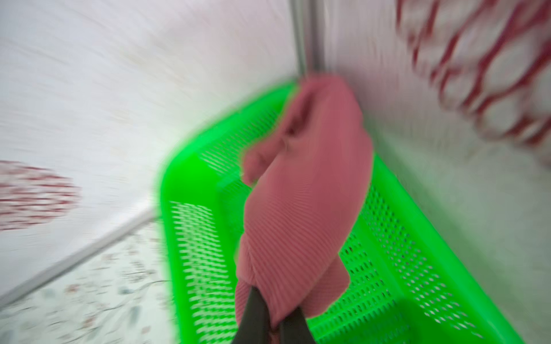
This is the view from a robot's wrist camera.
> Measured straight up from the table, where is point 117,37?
about 0.226 metres
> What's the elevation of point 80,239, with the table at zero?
about 0.000 metres
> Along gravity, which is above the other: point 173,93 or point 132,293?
point 173,93
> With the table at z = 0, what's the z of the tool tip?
about 0.209 metres
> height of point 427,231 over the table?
about 0.096 metres
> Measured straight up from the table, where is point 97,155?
about 0.135 metres
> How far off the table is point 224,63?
about 0.150 metres
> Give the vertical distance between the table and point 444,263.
about 0.095 metres
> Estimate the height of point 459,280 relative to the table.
about 0.095 metres
